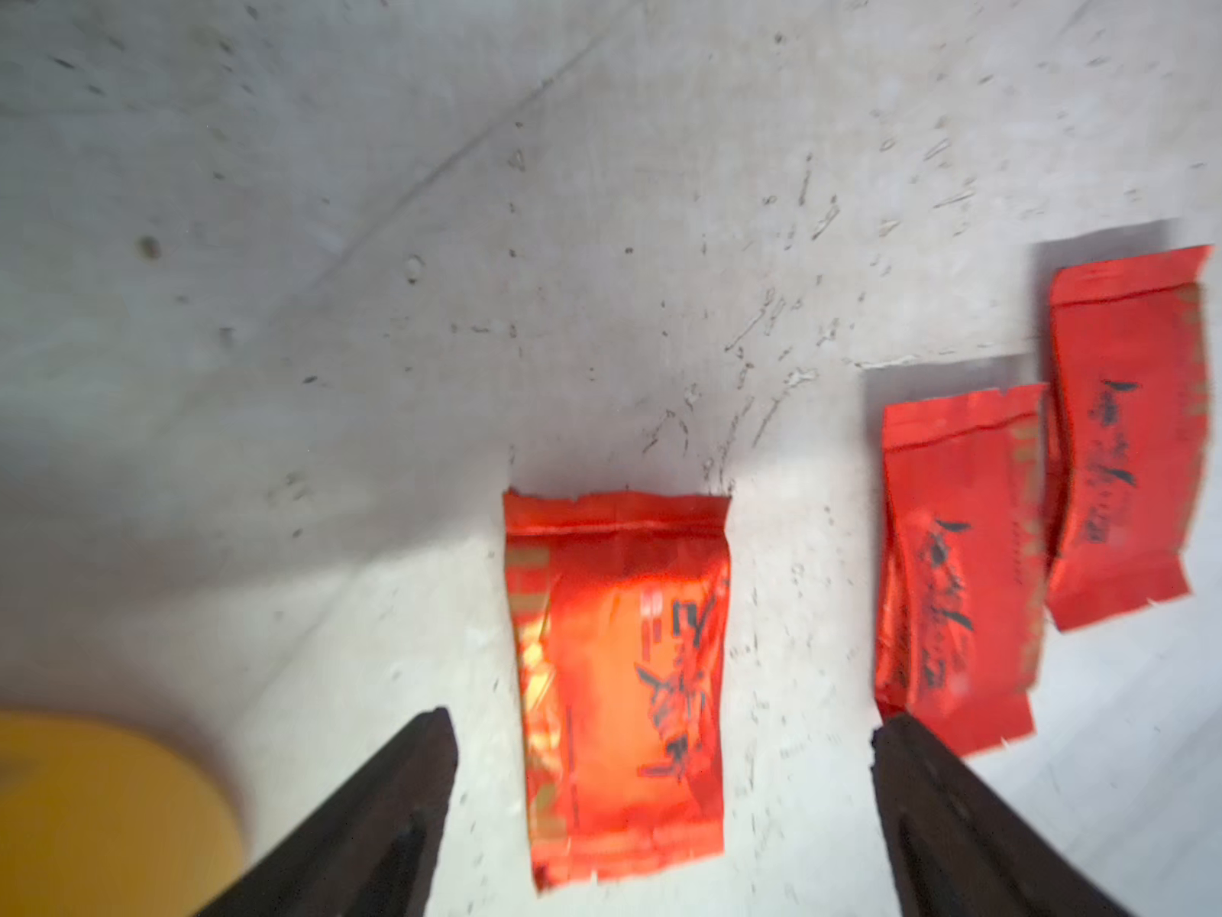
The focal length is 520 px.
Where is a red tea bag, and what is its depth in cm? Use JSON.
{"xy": [1123, 307], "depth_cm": 15.2}
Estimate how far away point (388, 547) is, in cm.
12.6
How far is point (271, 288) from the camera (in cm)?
11.2
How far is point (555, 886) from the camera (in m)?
0.142
